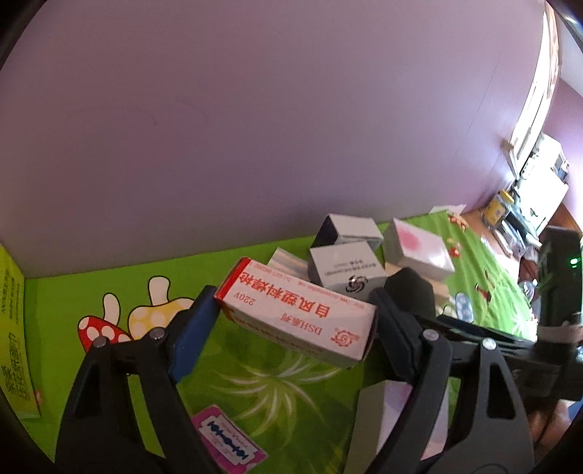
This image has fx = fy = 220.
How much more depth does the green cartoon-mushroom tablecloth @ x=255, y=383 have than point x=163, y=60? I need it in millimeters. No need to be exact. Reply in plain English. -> Something like 46 mm.
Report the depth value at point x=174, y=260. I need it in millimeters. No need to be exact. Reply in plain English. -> It's roughly 169 mm from the lens.
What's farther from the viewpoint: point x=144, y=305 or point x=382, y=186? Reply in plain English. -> Point x=382, y=186, it's more distant.
